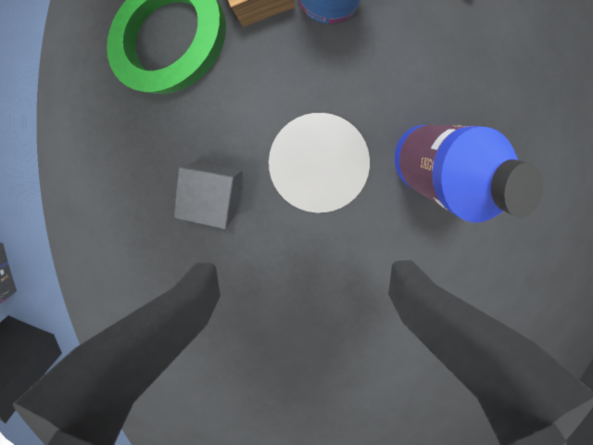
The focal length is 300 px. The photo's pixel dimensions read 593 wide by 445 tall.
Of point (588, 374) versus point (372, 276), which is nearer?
point (372, 276)

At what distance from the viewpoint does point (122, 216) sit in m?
0.280

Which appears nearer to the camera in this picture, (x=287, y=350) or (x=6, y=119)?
(x=287, y=350)

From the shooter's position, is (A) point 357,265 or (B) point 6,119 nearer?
(A) point 357,265

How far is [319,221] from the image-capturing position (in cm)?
27.8

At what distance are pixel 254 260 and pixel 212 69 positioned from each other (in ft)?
0.615

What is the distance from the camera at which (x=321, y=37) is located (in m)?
0.225

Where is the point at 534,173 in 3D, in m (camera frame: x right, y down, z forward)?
(0.124, -0.026, 0.118)

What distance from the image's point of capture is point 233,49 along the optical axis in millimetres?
229

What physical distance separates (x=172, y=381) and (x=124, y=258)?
0.197 m

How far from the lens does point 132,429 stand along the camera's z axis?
41.7 cm

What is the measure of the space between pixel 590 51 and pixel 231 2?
0.436m

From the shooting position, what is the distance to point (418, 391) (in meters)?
0.356

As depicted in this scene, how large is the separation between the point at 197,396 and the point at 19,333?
1.577 meters

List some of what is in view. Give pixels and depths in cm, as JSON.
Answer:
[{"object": "bottle", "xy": [468, 171], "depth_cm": 14.8}, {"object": "block", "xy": [208, 194], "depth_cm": 23.0}, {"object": "coaster", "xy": [319, 162], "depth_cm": 25.7}]

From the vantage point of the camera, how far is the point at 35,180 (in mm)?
878

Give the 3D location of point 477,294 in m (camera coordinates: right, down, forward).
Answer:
(0.218, 0.087, 0.303)

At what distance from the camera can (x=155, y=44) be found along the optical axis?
0.741ft
